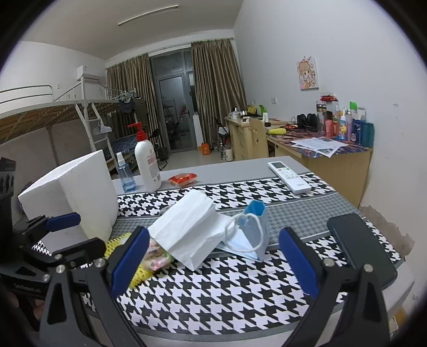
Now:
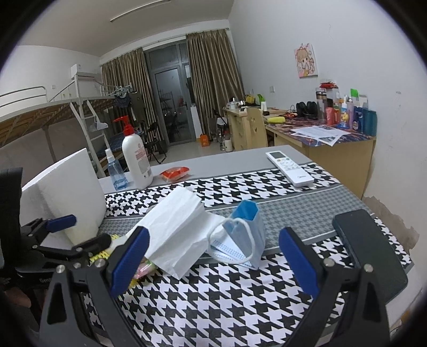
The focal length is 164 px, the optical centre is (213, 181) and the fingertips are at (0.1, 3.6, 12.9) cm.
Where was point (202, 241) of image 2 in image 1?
[214, 237]
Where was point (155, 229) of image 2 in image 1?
[173, 225]
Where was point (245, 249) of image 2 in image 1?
[253, 241]
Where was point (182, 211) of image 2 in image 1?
[197, 210]
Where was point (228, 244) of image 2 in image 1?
[236, 240]
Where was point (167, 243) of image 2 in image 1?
[184, 238]
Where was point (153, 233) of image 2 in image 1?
[171, 229]
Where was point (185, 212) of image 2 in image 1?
[200, 212]
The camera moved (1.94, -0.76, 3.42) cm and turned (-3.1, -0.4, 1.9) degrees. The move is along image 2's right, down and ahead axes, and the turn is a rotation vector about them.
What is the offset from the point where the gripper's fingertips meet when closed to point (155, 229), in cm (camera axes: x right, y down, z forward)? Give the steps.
In image 1: (173, 225)
Lens distortion: too large to triangulate
Depth ≈ 18.2 cm
Right of the camera ≈ -7.0 cm
Down from the camera ≈ 5.7 cm
Offset = (right, down, depth) - fingertips = (-7.0, 5.7, 18.2) - (0.1, 3.6, 12.9) = (-7.1, 2.1, 5.3) cm
Between the fingers? no
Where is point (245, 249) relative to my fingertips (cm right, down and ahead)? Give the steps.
In image 1: (253, 241)
Lens distortion: small
With the camera's turn undone = (253, 241) rotated by (3.1, 0.4, -1.9) degrees = (255, 230)
Parallax in y = 230 - 249 = -19 px
Pixels from centre = 230 - 181 = 49 px
Depth = (focal length × move down - pixels from centre × move ahead) / parallax = (164 × (-0.76) - 49 × 3.42) / (-19) = (-124.64 - 167.58) / (-19) = -292.22 / (-19) = 15.4 cm
Right of the camera ≈ 3.2 cm
Down from the camera ≈ 6.8 cm
Offset = (right, down, depth) - fingertips = (3.2, 6.8, 15.4) - (0.1, 3.6, 12.9) = (3.1, 3.2, 2.5) cm
Between the fingers? no
